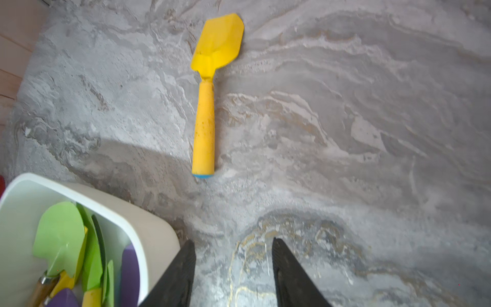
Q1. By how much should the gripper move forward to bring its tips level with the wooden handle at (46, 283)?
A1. Approximately 68 millimeters.

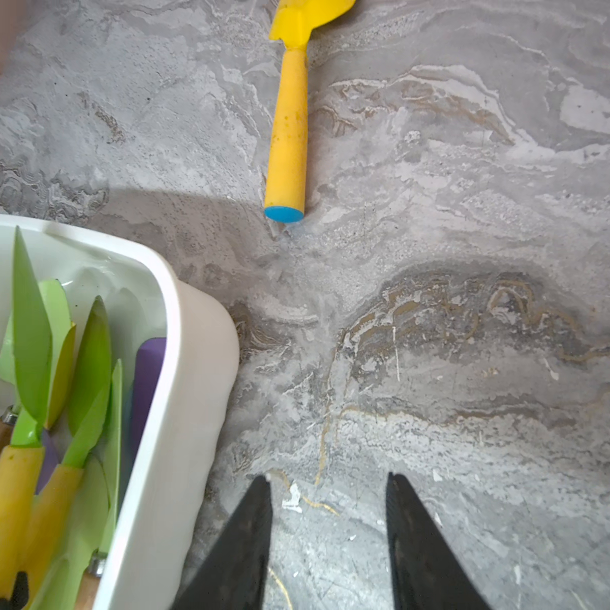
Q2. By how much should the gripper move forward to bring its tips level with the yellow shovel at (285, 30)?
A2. Approximately 214 millimeters.

